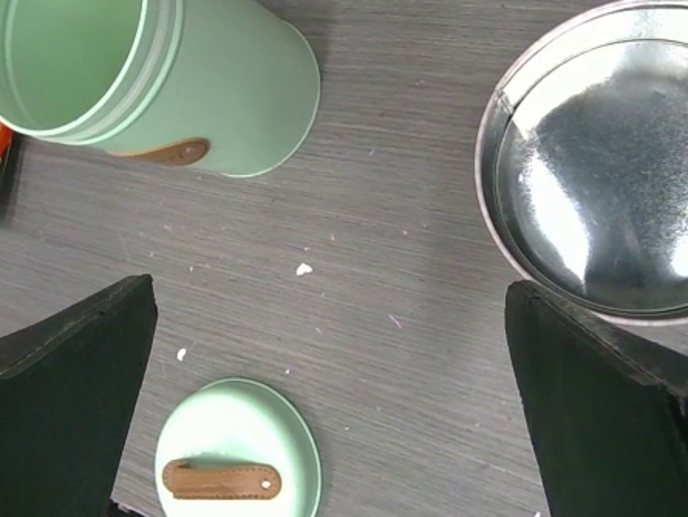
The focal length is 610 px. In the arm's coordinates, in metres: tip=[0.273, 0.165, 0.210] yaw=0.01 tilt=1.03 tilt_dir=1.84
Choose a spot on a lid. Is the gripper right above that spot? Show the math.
Lid: pixel (237, 424)
Spot straight below the gripper: (475, 287)
Gap right in the image ≈ -0.138 m
Gap up in the image ≈ -0.082 m
Image right, in the arm's axes = (cos(yaw), sin(yaw)) = (cos(0.01), sin(0.01)) = (1.000, 0.010)
Image up, in the arm's axes = (-sin(yaw), cos(yaw)) = (-0.010, 1.000)
Move = gap right * image right + gap up * image up = -0.138 * (1.000, 0.010) + (-0.082) * (-0.010, 1.000) = (-0.137, -0.083) m
Target = tip + move = (0.273, 0.165) + (-0.137, -0.083) = (0.136, 0.082) m
Length of the move = sqrt((-0.137)^2 + (-0.083)^2) = 0.160 m
Lined up (within 0.02 m)? 0.160 >= 0.02, so no
